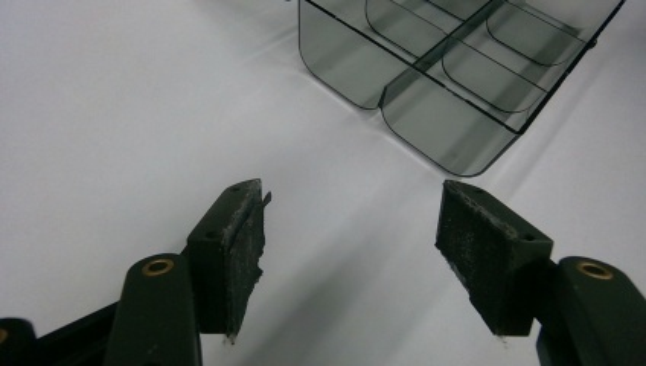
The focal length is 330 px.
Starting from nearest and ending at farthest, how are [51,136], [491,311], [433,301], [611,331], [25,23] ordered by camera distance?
[611,331]
[491,311]
[433,301]
[51,136]
[25,23]

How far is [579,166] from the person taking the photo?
181 millimetres

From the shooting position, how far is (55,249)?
0.138 meters

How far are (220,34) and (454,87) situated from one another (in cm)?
15.0

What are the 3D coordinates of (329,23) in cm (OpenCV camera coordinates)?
(0.3, -7.7, 15.8)

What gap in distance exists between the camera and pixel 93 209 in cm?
14.7

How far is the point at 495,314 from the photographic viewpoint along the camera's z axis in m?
0.075

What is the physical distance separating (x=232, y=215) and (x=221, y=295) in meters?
0.017

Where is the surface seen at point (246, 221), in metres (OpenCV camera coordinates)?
(-0.019, 0.009, 0.080)

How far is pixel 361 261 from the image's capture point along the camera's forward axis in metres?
0.146

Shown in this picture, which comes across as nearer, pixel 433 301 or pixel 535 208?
pixel 433 301

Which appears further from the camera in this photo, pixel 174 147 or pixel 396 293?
pixel 174 147

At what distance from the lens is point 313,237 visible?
14.9cm

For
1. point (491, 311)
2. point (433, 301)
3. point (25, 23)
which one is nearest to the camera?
point (491, 311)

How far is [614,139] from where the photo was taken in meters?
0.193

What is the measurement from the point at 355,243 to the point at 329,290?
2.4 cm

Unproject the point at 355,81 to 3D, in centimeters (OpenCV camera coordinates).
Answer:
(1.7, -5.4, 17.4)

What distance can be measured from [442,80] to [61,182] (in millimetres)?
211

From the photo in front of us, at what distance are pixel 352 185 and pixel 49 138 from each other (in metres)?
0.152

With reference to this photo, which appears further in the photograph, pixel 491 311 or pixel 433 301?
pixel 433 301

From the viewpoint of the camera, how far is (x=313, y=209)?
0.156 meters

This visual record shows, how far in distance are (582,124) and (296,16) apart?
19.3cm

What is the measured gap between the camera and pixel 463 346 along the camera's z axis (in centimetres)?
13.2

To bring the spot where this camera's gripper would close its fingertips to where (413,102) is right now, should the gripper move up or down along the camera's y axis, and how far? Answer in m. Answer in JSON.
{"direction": "up", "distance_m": 0.045}

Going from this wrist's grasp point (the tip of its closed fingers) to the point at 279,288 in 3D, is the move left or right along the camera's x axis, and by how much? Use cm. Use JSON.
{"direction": "left", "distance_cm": 2.8}

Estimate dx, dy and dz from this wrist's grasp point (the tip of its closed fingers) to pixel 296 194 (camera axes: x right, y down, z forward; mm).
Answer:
(-22, -2, 45)

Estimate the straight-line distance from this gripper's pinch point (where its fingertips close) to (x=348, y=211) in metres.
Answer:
0.044
